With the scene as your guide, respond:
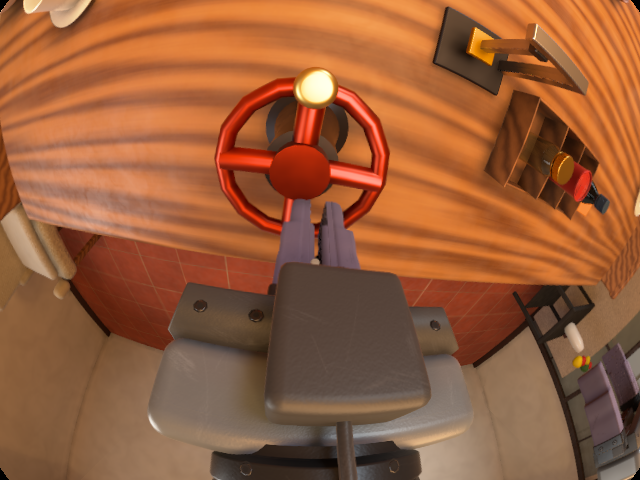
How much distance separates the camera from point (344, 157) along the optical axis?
26.9cm

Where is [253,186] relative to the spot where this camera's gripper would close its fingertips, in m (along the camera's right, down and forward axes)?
(-0.081, -0.054, 0.132)

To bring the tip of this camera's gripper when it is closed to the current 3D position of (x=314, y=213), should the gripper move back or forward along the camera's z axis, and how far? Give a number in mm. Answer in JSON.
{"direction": "forward", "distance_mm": 161}

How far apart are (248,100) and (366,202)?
9.7 centimetres

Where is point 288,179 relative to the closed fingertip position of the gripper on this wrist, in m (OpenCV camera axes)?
(-0.015, -0.021, -0.022)

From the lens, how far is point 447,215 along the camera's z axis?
321mm

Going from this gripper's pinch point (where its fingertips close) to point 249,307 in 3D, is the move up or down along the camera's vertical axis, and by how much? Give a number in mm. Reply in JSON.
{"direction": "down", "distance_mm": 35}

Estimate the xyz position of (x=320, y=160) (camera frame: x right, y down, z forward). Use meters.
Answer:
(0.000, -0.045, 0.128)

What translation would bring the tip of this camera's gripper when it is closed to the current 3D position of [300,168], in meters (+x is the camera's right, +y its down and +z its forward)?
(-0.007, -0.026, -0.026)

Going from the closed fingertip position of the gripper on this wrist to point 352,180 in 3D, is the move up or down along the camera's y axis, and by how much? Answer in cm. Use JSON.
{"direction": "up", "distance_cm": 2.1}

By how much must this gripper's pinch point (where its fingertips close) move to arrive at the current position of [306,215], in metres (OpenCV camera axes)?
(-0.004, 0.001, -0.026)

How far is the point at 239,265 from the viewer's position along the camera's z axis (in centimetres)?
145.7

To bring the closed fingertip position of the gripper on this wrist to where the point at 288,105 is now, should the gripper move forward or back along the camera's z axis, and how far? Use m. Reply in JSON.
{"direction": "forward", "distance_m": 0.049}

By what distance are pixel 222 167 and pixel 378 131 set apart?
9.6cm

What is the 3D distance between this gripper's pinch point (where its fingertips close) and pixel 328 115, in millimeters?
105

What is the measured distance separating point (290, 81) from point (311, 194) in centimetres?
6.8

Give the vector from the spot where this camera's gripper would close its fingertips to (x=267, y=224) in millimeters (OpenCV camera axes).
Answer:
(-33, 4, 7)

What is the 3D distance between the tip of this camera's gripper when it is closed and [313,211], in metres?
0.16

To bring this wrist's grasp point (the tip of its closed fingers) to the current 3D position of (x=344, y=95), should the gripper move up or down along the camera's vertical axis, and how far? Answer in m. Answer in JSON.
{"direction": "up", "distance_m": 0.063}

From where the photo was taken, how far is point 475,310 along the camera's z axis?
6.352 ft
